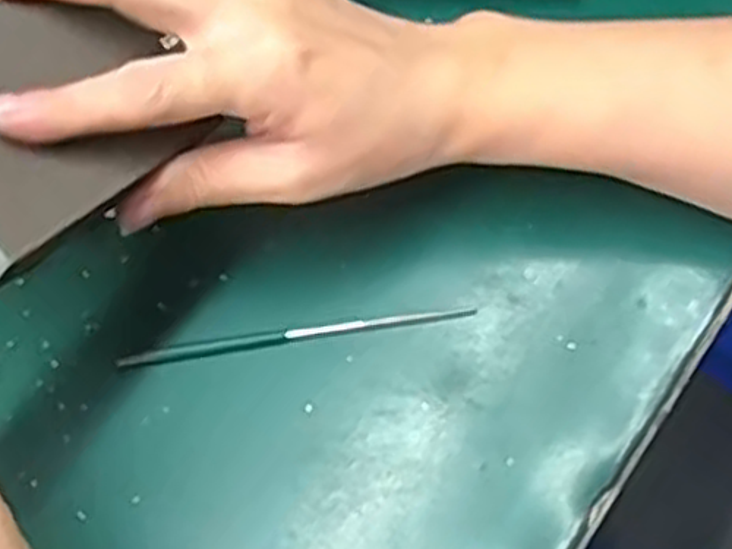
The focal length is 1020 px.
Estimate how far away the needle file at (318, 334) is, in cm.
35.9
